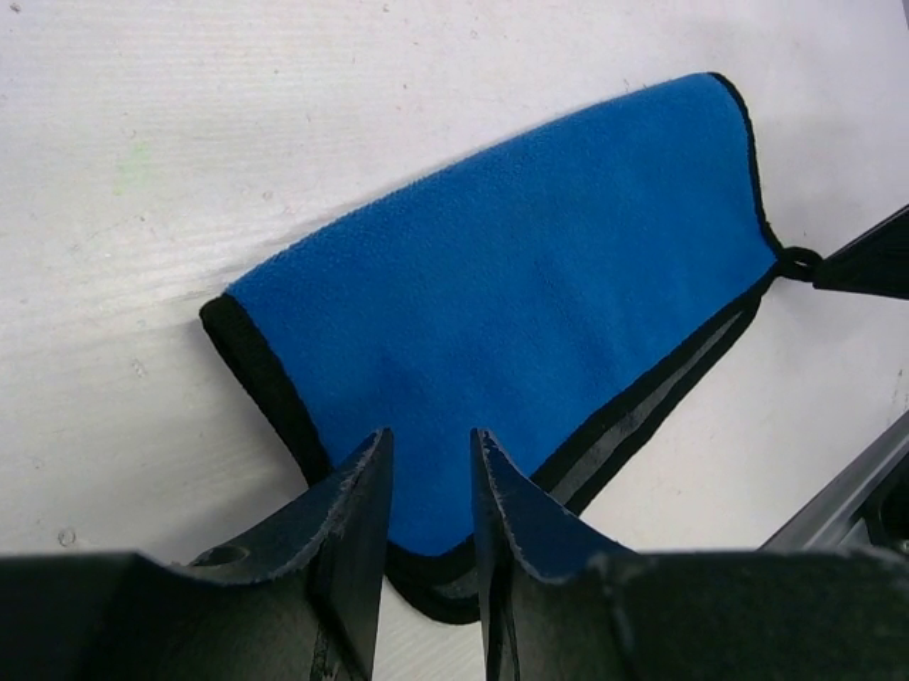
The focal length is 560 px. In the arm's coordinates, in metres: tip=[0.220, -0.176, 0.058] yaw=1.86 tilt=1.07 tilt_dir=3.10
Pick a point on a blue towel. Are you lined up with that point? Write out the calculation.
Blue towel: pixel (541, 294)
Spot straight below the gripper: (362, 432)
Error right in the image ≈ 0.072 m
Error up in the image ≈ 0.056 m
Image right, in the arm's axes = (cos(yaw), sin(yaw)) = (cos(1.86), sin(1.86)) = (-0.285, 0.958)
Image up, in the arm's axes = (-sin(yaw), cos(yaw)) = (-0.958, -0.285)
Move = error right × image right + error up × image up = 0.072 × (-0.285, 0.958) + 0.056 × (-0.958, -0.285) = (-0.074, 0.053) m
Goal = tip + move = (0.220, -0.176) + (-0.074, 0.053) = (0.146, -0.123) m
Length of the move = √((-0.074)² + 0.053²) = 0.091 m
Lined up (within 0.02 m)? 0.091 ≥ 0.02, so no
